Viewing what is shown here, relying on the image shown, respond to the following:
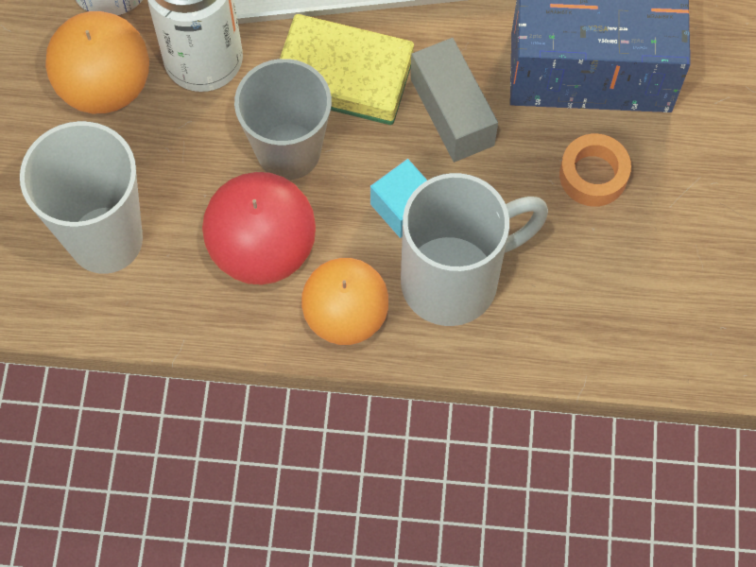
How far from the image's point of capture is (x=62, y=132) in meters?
1.029

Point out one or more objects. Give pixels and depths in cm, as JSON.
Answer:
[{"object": "cup", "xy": [85, 190], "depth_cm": 109.7}]

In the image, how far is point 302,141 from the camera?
3.482ft

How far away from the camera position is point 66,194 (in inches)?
42.73

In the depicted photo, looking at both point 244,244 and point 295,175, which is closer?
point 244,244

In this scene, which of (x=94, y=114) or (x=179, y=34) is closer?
(x=179, y=34)

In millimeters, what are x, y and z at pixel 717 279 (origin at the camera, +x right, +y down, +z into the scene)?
(245, -3, 1108)

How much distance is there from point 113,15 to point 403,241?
0.288 metres

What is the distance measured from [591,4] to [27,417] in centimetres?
108.9

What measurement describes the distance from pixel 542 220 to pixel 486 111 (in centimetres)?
10.2

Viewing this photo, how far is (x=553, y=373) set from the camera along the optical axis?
1.082 meters

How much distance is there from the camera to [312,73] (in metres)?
1.081

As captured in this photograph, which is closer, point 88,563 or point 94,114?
point 94,114

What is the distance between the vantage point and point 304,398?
1.947m

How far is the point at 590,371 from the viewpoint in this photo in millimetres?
1083

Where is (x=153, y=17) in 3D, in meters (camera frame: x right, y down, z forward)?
(-0.159, -0.188, 1.085)

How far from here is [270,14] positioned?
1175 millimetres

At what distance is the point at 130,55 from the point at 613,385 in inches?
16.47
